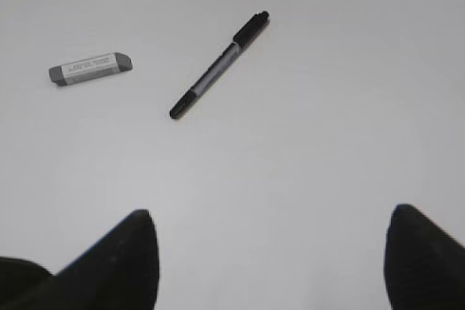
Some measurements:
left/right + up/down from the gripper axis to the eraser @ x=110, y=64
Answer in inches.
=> 5.2 inches left / 1.0 inches down.
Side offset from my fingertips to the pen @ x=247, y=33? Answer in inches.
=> 0.8 inches left.
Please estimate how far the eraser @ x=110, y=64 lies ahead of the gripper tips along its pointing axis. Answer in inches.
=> Roughly 11.4 inches.
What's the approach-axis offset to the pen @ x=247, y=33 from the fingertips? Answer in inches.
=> Roughly 12.7 inches.
